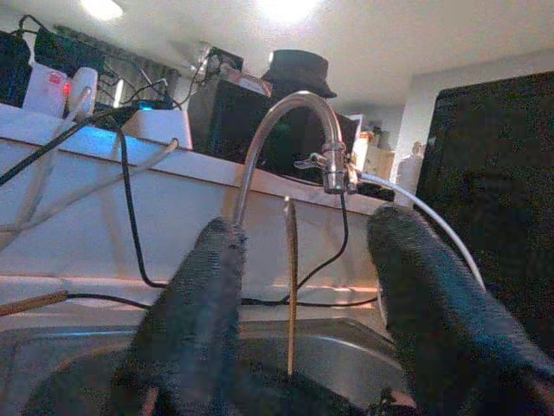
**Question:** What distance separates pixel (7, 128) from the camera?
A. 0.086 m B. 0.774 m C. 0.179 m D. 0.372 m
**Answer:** D

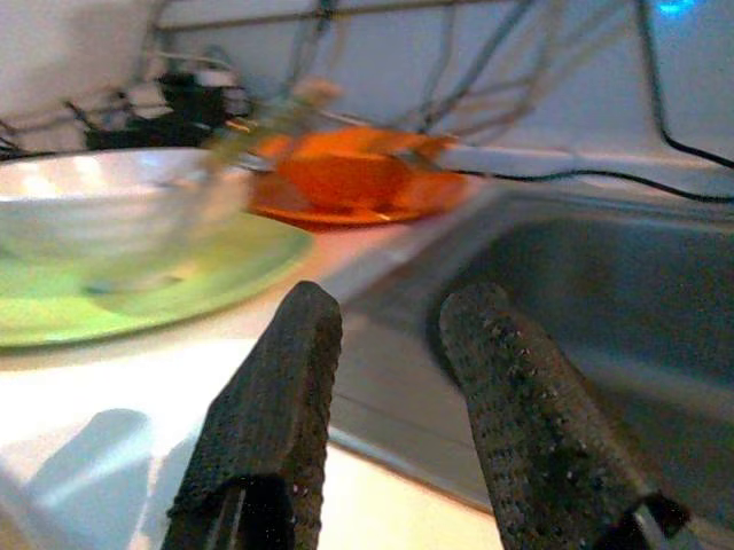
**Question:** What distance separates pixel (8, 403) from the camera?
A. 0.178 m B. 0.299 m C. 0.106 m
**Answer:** A

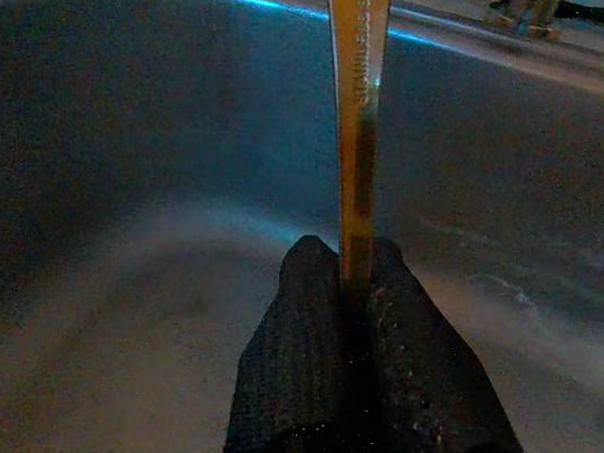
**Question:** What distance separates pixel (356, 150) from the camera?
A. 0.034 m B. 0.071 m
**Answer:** B

